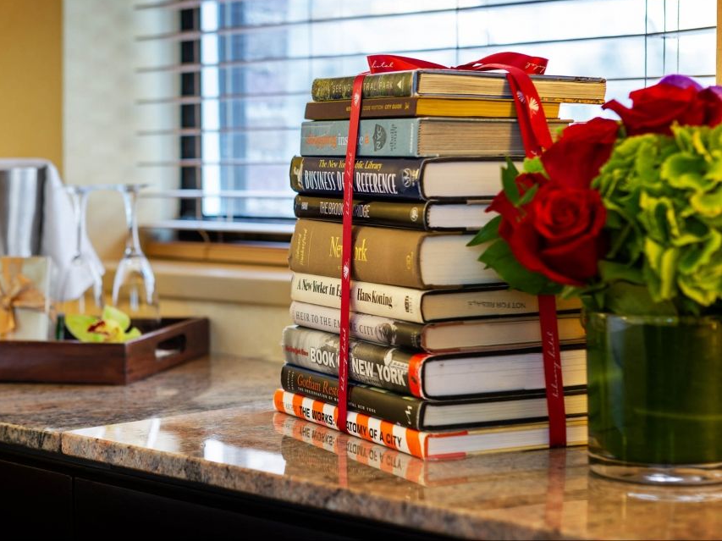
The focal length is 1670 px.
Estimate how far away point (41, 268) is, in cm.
220.9
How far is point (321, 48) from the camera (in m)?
2.443
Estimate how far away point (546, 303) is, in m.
1.607
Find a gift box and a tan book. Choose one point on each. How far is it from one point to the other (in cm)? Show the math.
Gift box: pixel (13, 299), depth ≈ 219.1 cm
Tan book: pixel (460, 85), depth ≈ 159.5 cm
Offset across the image ≈ 57.3 cm
Depth offset = 219.1 - 159.5 = 59.6 cm
Distance = √(offset across the image² + depth offset²) = √(57.3² + 59.6²) = 82.7 cm
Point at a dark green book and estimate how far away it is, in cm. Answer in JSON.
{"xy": [399, 212], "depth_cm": 160.1}
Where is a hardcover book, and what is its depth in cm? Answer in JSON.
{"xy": [430, 439], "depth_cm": 157.1}
